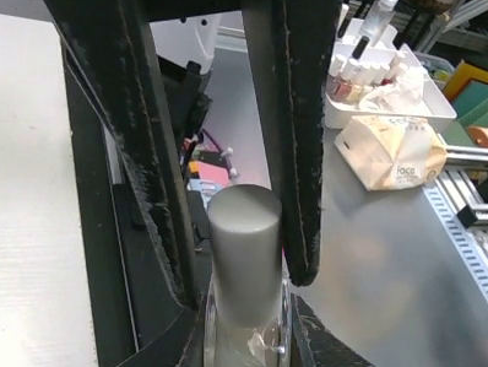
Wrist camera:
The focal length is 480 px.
Q: Give the depth of the silver-grey cap relative to the camera. (Unit: centimetres) Round it. Don't use digits.
A: Nine centimetres.
Q: Can you estimate how long the silver-grey cap is, in centimetres? Round it. Don't use digits.
A: Three centimetres.
Q: I want to know how far the bottle at column 379, row 17 is from the camera. (Unit: centimetres) Round it. Don't use digits.
A: Eighty-two centimetres.
